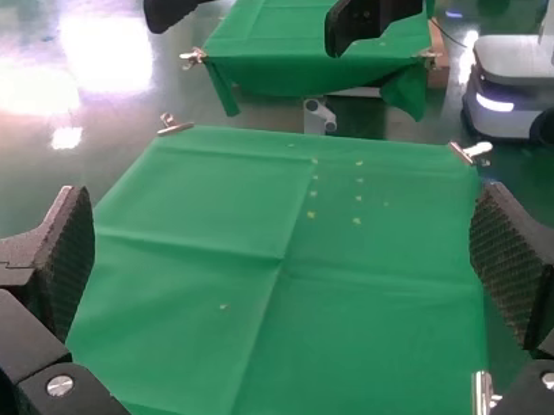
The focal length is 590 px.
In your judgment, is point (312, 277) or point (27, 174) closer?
point (312, 277)

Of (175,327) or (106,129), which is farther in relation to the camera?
(106,129)

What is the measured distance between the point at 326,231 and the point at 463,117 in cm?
189.3

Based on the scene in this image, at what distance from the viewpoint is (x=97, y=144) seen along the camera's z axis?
2.508m

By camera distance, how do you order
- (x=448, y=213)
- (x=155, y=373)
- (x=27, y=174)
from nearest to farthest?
(x=155, y=373) → (x=448, y=213) → (x=27, y=174)

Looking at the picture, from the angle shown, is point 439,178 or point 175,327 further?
point 439,178

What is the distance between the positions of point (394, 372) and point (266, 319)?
165 mm

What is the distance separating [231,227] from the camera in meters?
0.895

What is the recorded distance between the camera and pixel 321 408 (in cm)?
65.3

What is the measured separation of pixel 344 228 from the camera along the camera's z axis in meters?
0.900

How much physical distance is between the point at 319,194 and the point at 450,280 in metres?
0.252

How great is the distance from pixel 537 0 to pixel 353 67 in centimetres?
300.2

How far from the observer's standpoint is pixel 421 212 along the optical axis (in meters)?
0.931

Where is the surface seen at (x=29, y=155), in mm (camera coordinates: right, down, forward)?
(-1052, -221, 2438)

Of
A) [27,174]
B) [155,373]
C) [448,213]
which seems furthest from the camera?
[27,174]

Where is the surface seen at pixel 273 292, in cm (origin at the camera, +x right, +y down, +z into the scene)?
(-0.6, 11.1, 79.0)

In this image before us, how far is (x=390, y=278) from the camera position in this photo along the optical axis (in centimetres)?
81.4

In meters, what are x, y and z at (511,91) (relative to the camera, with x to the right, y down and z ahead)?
(0.878, -0.439, 2.247)

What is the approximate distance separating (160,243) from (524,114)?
1846 millimetres

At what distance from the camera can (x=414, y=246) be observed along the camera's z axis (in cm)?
86.9

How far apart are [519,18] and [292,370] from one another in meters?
3.496

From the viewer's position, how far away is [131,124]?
8.705 ft

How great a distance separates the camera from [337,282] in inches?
31.70
